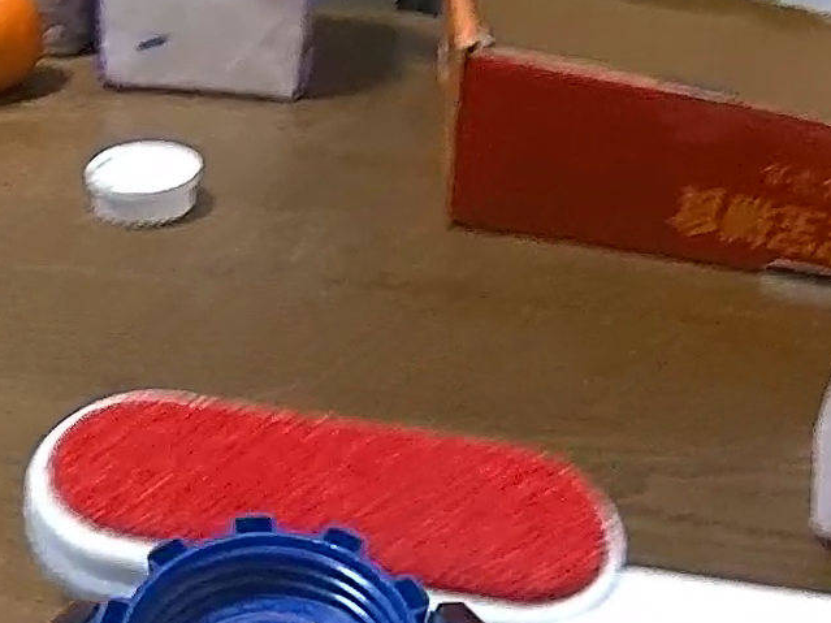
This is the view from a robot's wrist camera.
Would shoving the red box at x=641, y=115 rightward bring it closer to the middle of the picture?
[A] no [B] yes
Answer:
A
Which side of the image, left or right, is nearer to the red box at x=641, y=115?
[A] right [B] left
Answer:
A
